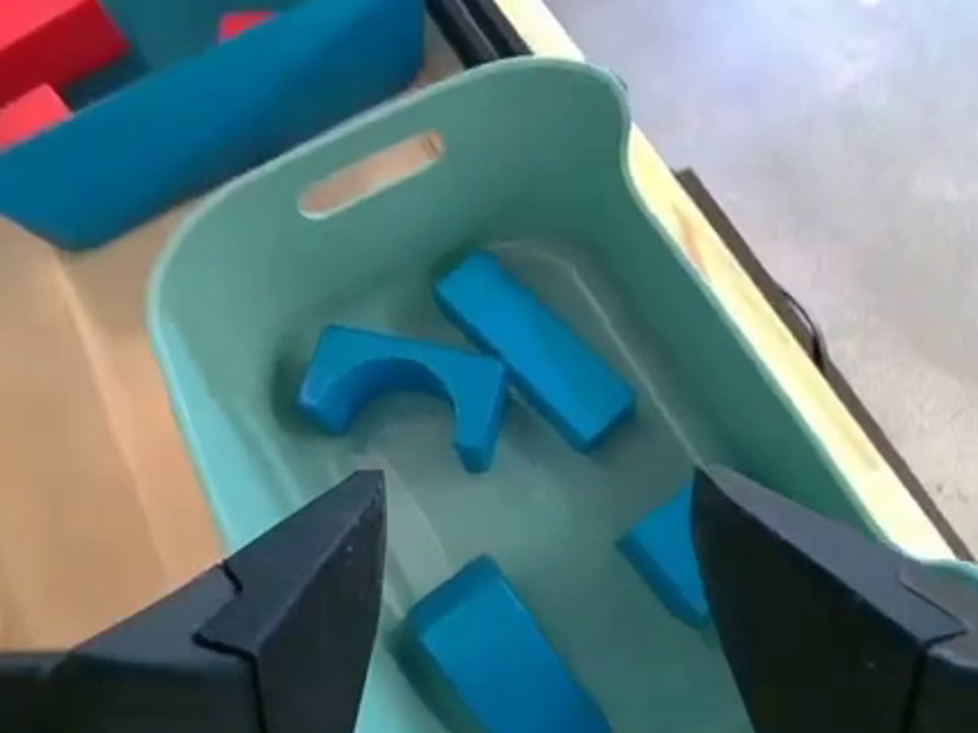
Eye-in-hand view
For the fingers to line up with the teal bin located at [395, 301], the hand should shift 0.040 metres to the left.
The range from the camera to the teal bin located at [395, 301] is 0.272 metres.
